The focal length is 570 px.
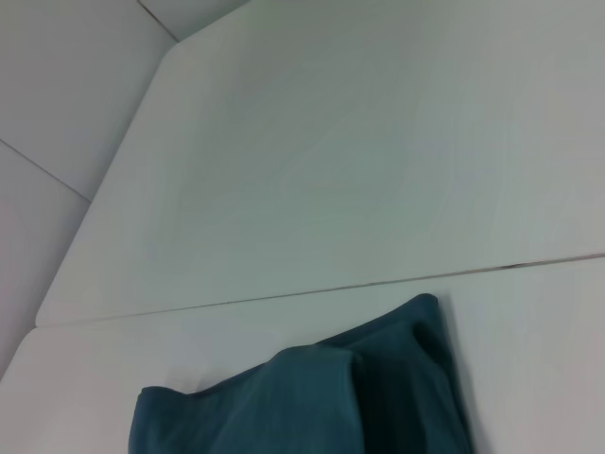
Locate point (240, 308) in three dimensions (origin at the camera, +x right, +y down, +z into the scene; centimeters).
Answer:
(-6.6, 7.7, 55.3)

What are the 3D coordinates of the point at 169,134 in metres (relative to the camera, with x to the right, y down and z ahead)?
(-0.215, -0.147, 0.892)

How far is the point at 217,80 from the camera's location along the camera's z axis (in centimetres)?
89.1

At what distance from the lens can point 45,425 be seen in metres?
0.66

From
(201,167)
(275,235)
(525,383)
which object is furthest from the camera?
(201,167)

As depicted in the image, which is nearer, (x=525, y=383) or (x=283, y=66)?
(x=525, y=383)

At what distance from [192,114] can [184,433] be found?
53.0cm

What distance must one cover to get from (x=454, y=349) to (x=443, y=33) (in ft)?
1.16

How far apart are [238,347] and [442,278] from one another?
203 millimetres

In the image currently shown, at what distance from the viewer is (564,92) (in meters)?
0.45

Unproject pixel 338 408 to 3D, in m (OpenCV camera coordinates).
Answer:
(0.021, 0.123, 0.397)

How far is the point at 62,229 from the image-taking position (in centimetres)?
90.6

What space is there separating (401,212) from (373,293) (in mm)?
78

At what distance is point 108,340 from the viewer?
0.67 meters

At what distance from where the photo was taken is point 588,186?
0.39m

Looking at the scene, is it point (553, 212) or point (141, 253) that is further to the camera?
point (141, 253)

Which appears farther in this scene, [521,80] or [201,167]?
[201,167]

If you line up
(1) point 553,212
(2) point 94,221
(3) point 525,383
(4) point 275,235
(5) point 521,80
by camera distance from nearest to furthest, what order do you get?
(3) point 525,383 → (1) point 553,212 → (5) point 521,80 → (4) point 275,235 → (2) point 94,221

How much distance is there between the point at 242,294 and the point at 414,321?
203 mm

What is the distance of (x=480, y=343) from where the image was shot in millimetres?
379

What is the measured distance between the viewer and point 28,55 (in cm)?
89.7

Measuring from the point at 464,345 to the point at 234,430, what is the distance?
190mm

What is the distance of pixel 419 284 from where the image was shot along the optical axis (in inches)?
17.18
